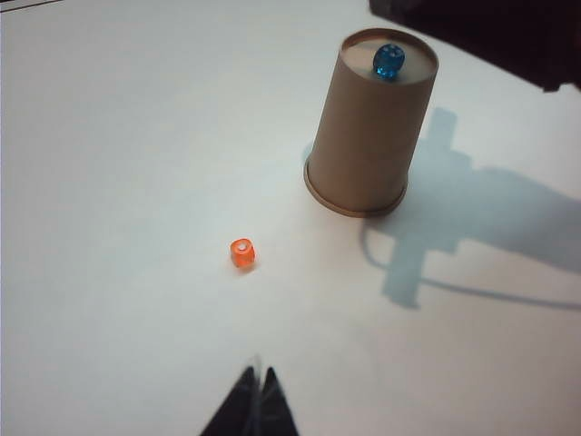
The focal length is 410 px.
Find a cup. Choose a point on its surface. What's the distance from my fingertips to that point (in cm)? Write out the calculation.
Where the fingertips would meet: pixel (257, 384), depth ≈ 9.5 cm
Cup: pixel (368, 128), depth ≈ 22.2 cm
Forward = object depth − fingertip depth = 22.2 − 9.5 = 12.7 cm
Right of the fingertips ≈ 4.7 cm
Down from the fingertips ≈ -8.7 cm
Total distance = √(forward² + right² + down²) = √(12.7² + 4.7² + (-8.7)²) = 16.1 cm
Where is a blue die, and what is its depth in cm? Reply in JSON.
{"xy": [388, 60], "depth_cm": 20.4}
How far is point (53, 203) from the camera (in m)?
0.256
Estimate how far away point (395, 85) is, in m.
0.203
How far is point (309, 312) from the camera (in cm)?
22.7
